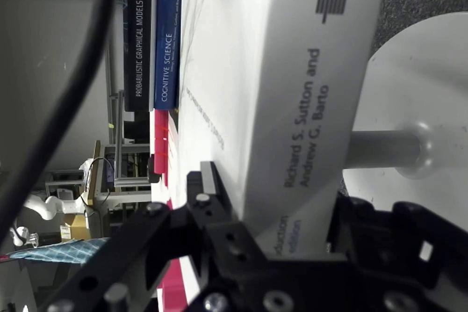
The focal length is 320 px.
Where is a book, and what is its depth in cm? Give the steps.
Position in the image: (137, 8)
Edge pixels: (124, 42), (150, 43)
Size in pixels = sqrt((150 - 124)**2 + (43 - 42)**2) = 26 px
Actual size ~ 3.8 cm
Distance = focal length * actual size / size in pixels = 320 * 3.8 / 26 = 46.8 cm
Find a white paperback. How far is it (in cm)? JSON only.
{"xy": [278, 30], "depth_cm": 10.1}
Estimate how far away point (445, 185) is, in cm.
82.2
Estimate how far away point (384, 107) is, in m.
1.004
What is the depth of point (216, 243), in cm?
9.3
